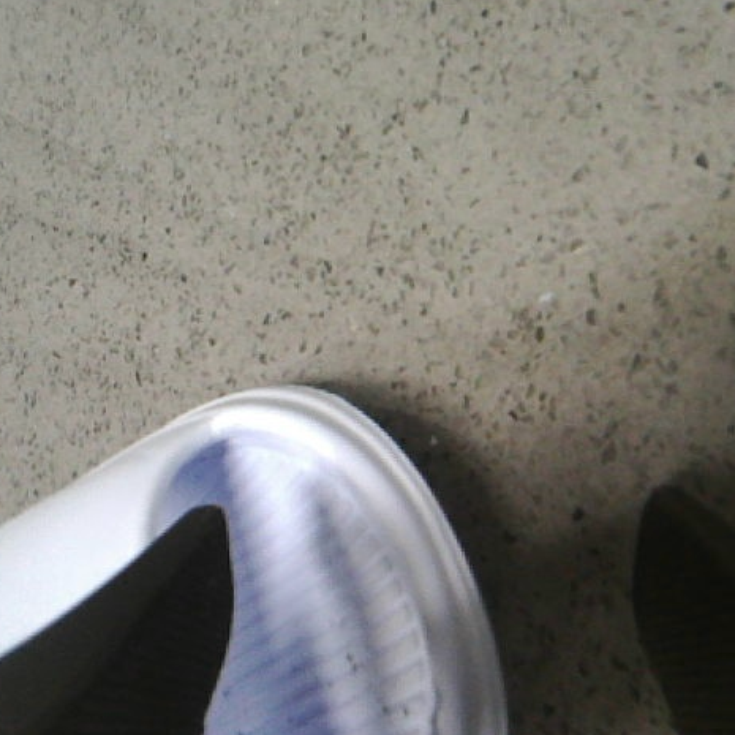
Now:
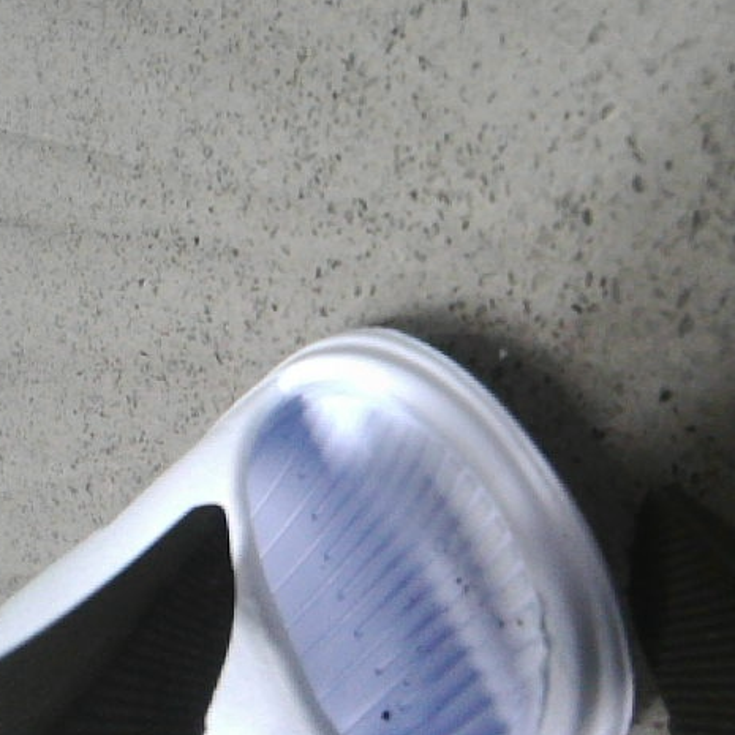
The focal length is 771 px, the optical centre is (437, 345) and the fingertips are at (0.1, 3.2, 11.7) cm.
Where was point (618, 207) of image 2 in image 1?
[569, 333]
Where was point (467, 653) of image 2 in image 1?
[342, 733]
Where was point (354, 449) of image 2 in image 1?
[271, 505]
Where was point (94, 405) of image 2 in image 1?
out of view
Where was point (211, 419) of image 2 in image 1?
[115, 438]
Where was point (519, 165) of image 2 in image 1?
[486, 270]
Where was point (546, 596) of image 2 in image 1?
[442, 691]
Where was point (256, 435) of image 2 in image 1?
[177, 469]
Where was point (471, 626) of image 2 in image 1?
[353, 706]
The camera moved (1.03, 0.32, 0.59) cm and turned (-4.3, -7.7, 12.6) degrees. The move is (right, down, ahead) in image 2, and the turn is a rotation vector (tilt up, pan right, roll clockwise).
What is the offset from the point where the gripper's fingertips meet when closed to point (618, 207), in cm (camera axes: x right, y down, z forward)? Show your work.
In image 1: (569, 333)
Lens distortion: small
Corrected for the turn = (569, 333) rotated by (4.3, 7.7, -12.6) degrees = (666, 233)
Disparity in x = 666 - 618 = 48 px
Pixels from centre = 666 - 437 = 229 px
Depth = (focal length × move right - pixels from centre × move ahead) / disparity = (771 × 1.03 - 229 × 0.59) / 48 = (794.13 - 135.11) / 48 = 659.02 / 48 = 13.7 cm
Right of the camera = (x - centre x) × depth / focal length = (618 - 437) × 13.7 / 771 = 3.2 cm
Down from the camera = (y - centre y) × depth / focal length = (207 - 345) × 13.7 / 771 = -2.5 cm
From the fingertips = (right, down, depth) - fingertips = (3.2, -2.5, 13.7) - (0.1, 3.2, 11.7) = (3.1, -5.7, 2.0) cm
Would closing now pinch that exact spot? no
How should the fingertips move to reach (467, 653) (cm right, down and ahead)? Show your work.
In image 1: (342, 733)
Lens distortion: small
Corrected for the turn = (342, 733) rotated by (4.3, 7.7, -12.6) degrees = (524, 663)
Disparity in x = 524 - 467 = 57 px
Pixels from centre = 524 - 437 = 87 px
Depth = (focal length × move right - pixels from centre × move ahead) / disparity = (771 × 1.03 - 87 × 0.59) / 57 = (794.13 - 51.33) / 57 = 742.8 / 57 = 13.0 cm
Right of the camera = (x - centre x) × depth / focal length = (467 - 437) × 13.0 / 771 = 0.5 cm
Down from the camera = (y - centre y) × depth / focal length = (653 - 345) × 13.0 / 771 = 5.2 cm
From the fingertips = (right, down, depth) - fingertips = (0.5, 5.2, 13.0) - (0.1, 3.2, 11.7) = (0.4, 2.0, 1.3) cm
Would closing now pinch that exact spot? no
